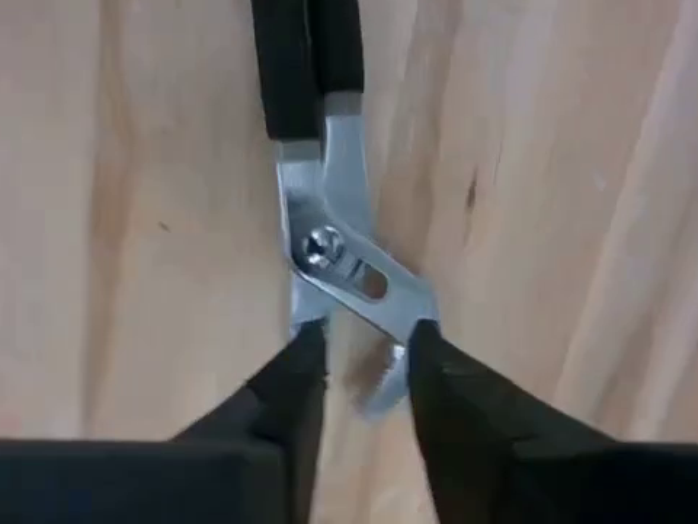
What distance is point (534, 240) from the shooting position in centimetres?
17.3

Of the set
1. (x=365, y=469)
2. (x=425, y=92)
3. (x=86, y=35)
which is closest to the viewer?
(x=86, y=35)

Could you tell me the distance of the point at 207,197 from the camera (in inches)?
5.64

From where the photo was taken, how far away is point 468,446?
69mm

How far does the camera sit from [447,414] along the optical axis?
0.077 metres

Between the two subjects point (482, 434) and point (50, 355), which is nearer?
point (482, 434)

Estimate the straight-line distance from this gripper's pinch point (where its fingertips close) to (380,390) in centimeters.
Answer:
6.1

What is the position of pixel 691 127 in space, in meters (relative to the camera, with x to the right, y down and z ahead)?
(0.122, -0.048, 0.173)

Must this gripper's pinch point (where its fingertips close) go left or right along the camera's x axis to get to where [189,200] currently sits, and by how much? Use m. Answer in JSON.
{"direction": "left", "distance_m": 0.054}

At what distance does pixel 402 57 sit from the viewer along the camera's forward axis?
0.473 feet

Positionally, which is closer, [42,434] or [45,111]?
[45,111]

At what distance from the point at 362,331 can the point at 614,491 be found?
4.71 inches

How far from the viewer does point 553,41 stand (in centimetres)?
15.3

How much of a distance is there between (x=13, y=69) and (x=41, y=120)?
14 millimetres

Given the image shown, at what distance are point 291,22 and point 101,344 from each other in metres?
0.113

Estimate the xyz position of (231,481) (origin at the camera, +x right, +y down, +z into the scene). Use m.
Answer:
(-0.009, 0.017, 0.036)

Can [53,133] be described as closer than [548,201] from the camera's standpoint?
Yes

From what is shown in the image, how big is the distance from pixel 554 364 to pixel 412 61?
0.423ft

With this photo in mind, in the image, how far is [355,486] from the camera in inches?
7.32

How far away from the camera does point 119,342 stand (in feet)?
0.492

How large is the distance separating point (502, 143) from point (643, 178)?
0.192 ft

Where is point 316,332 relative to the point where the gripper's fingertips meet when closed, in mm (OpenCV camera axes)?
(-12, -5, -12)

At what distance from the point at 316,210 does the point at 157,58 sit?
2.49 inches

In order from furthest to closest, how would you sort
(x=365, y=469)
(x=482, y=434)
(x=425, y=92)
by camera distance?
(x=365, y=469)
(x=425, y=92)
(x=482, y=434)

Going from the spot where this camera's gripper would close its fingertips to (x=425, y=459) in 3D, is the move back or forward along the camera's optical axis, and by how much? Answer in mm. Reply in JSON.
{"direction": "back", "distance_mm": 20}

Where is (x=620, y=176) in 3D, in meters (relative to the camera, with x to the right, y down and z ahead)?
(0.097, -0.030, 0.172)

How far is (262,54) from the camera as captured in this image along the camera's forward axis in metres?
0.119
